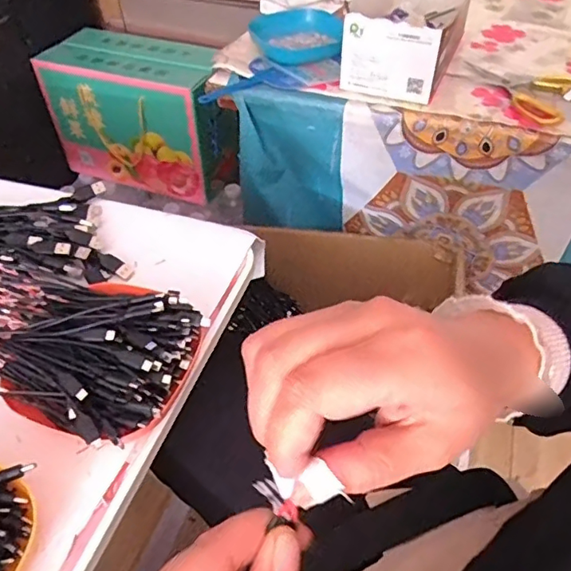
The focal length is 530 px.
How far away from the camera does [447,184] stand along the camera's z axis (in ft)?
2.361

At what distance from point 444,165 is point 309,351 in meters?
0.568

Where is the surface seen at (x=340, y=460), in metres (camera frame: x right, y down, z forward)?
(0.020, 0.065, 0.197)

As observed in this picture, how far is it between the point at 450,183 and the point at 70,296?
0.509m

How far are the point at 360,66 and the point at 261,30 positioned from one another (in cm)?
22.0

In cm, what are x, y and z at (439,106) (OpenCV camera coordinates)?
(19.6, -22.9, 68.1)

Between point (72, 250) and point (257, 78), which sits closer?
point (72, 250)

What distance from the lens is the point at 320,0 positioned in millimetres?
838

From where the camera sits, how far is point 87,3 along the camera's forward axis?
39.44 inches

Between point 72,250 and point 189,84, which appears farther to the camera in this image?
point 189,84

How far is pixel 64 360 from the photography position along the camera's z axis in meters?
0.384

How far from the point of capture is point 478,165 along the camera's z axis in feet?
2.238

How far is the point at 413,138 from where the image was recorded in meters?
0.682

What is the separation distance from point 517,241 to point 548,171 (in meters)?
0.117

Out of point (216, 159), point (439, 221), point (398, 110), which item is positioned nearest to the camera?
point (398, 110)

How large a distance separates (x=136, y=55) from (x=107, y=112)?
0.114 m

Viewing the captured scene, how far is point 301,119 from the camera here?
718mm

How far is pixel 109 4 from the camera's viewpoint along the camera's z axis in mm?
1002

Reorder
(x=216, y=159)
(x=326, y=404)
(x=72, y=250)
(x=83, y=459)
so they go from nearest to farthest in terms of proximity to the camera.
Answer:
1. (x=326, y=404)
2. (x=83, y=459)
3. (x=72, y=250)
4. (x=216, y=159)

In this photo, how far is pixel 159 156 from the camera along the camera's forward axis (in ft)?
3.188

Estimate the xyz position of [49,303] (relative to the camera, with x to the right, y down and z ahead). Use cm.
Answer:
(-18.9, 1.4, 42.6)

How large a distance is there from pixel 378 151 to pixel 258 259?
249 millimetres

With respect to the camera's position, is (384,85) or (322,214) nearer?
(384,85)
